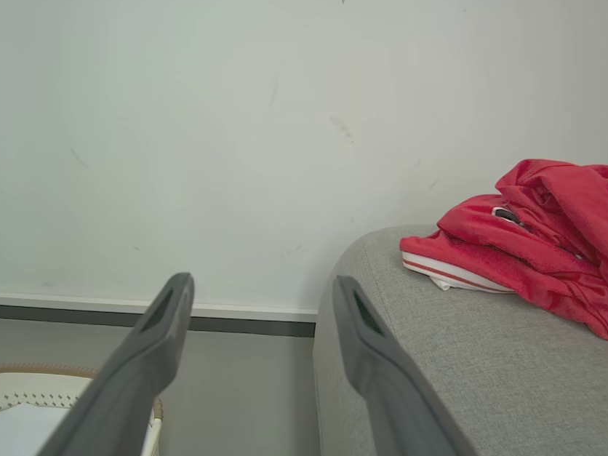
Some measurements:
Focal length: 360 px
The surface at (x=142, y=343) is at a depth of 7 cm.
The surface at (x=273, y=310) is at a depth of 71 cm.
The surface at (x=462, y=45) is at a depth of 52 cm.
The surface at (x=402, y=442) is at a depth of 6 cm.
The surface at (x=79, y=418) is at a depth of 5 cm.
